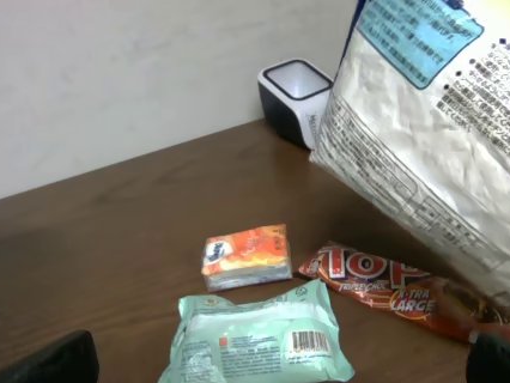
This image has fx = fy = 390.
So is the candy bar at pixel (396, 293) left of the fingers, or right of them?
right
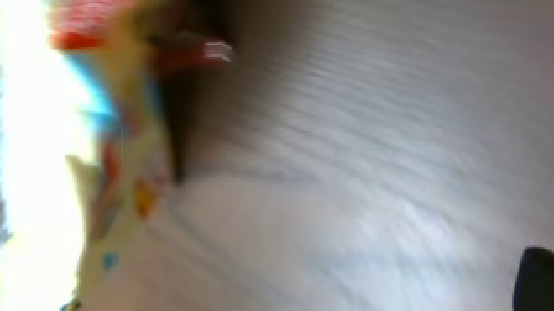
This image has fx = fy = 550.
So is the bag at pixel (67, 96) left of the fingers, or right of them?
left
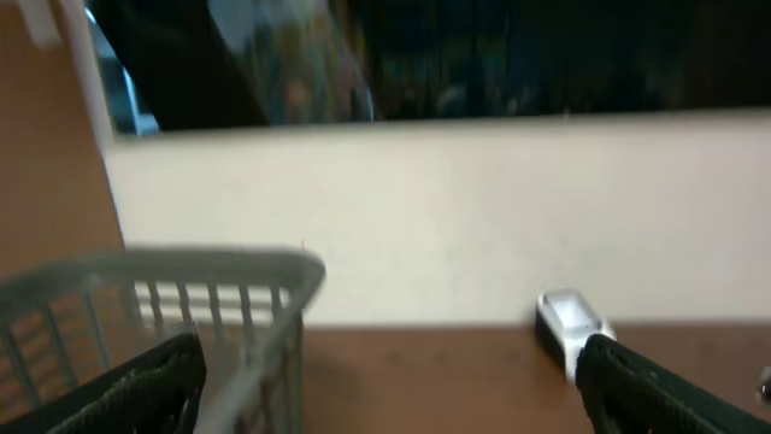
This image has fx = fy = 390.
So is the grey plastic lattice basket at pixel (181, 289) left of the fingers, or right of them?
left
